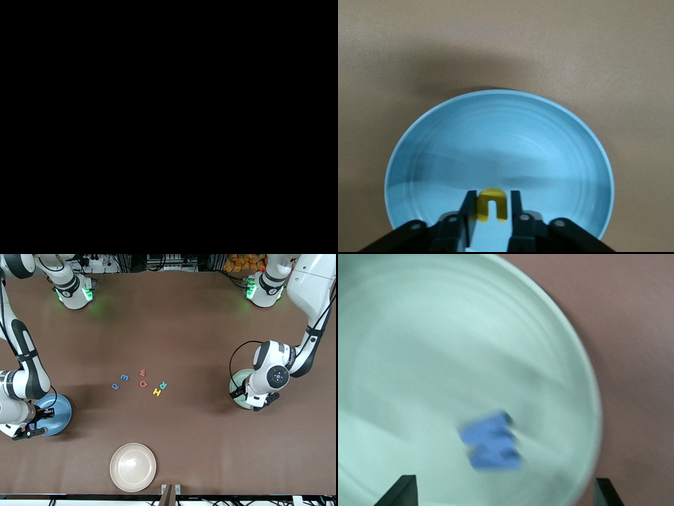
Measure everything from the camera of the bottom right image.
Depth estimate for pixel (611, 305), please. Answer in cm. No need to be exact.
16 centimetres
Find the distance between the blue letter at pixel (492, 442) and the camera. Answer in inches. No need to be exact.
7 inches
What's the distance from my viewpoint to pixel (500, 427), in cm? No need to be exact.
19 centimetres
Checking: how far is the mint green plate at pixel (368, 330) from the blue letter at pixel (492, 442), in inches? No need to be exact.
4 inches
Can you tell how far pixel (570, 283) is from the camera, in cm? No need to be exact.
16 centimetres
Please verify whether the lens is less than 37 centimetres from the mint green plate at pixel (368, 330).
yep
